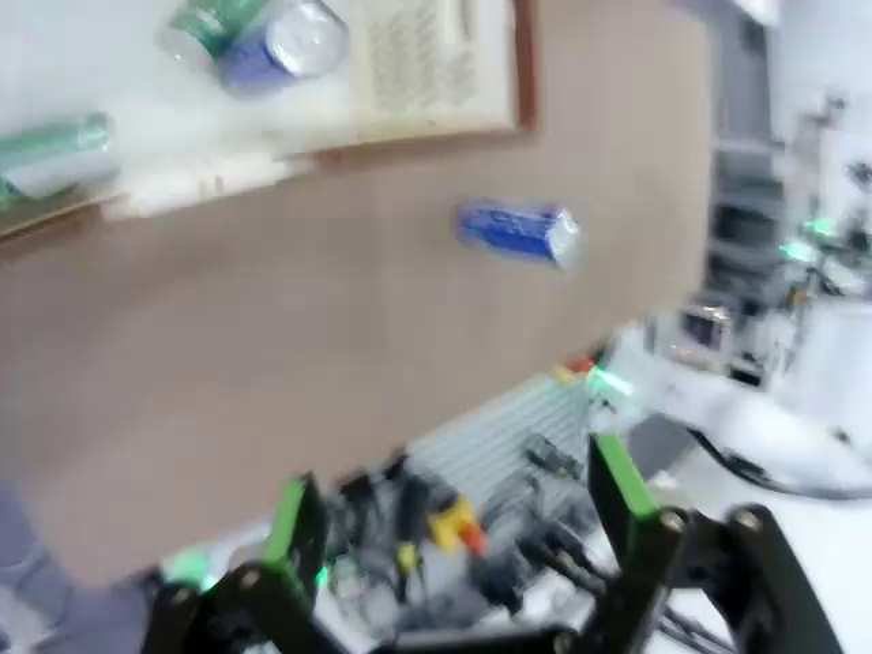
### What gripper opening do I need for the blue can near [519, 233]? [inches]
About 1.9 in.

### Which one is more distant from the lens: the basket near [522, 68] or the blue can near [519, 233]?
The blue can.

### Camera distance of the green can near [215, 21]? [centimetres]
About 29.6 cm.

